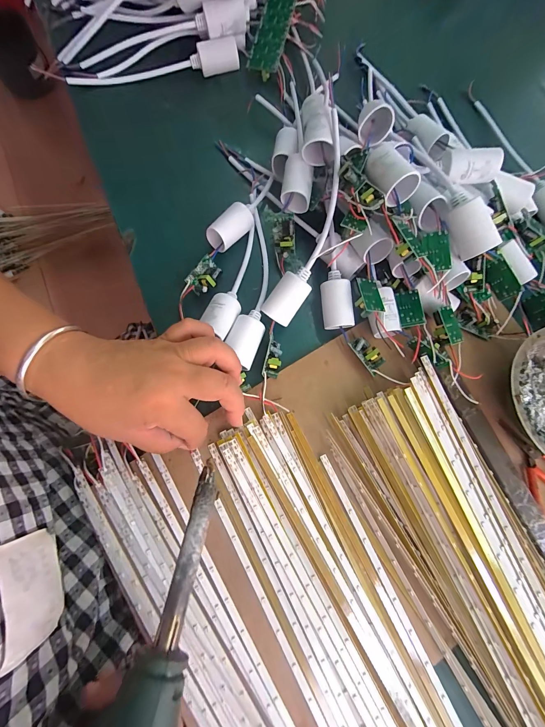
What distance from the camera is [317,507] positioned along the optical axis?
242mm

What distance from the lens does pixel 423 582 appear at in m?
0.24

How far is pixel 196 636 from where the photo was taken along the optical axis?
219 millimetres

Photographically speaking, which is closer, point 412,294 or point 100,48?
point 412,294

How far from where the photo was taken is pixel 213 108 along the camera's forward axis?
0.37 metres

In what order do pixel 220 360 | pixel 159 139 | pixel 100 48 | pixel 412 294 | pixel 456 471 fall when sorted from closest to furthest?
pixel 220 360 → pixel 456 471 → pixel 412 294 → pixel 100 48 → pixel 159 139

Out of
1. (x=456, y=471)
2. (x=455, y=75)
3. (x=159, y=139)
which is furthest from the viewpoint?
(x=455, y=75)

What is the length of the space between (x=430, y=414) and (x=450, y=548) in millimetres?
106

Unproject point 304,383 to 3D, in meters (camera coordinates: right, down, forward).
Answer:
(0.030, 0.019, 0.274)

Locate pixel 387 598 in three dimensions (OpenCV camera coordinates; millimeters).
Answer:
(94, 191, 240)

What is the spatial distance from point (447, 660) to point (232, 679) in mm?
168

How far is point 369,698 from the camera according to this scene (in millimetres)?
217

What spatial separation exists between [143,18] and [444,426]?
1.814ft

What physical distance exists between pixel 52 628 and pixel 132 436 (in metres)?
0.11

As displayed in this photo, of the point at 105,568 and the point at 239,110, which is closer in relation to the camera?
the point at 105,568

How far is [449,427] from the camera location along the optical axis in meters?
0.25

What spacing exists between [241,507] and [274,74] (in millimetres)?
463

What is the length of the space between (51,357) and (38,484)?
0.299 ft

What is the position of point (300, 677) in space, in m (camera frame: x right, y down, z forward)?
(0.021, 0.236, 0.221)

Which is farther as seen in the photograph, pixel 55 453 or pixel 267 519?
pixel 55 453

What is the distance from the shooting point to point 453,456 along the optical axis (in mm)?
246

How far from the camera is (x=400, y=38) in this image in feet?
1.49

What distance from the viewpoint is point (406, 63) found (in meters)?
0.48
